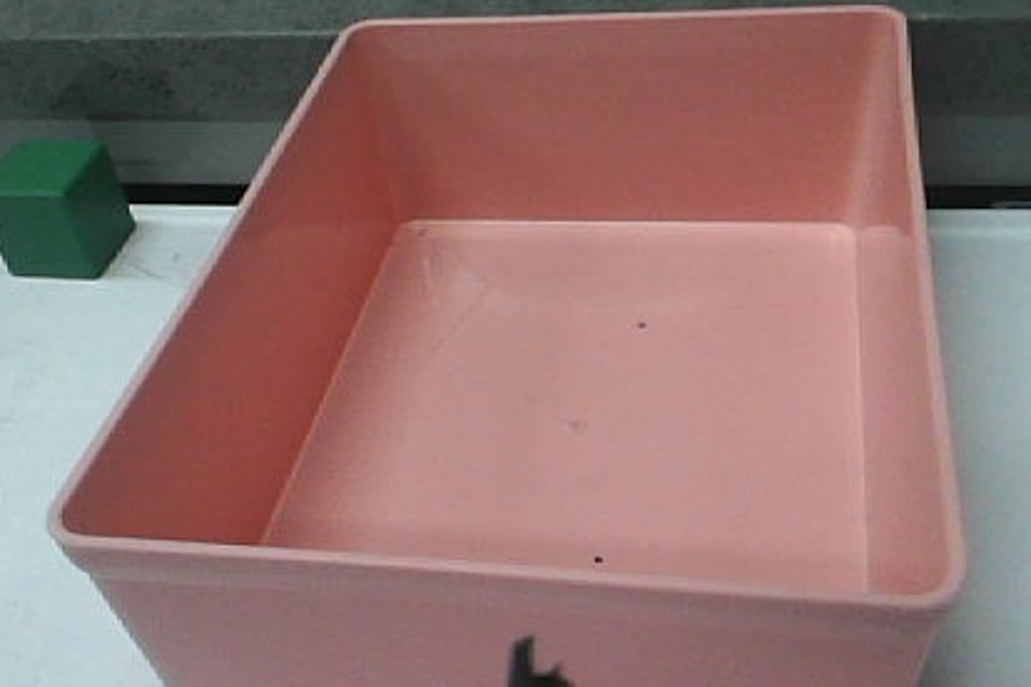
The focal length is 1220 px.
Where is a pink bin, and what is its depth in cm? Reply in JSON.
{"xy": [539, 603], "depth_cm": 31.3}
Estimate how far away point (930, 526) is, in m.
0.32
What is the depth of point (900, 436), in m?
0.38
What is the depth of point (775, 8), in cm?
54.1
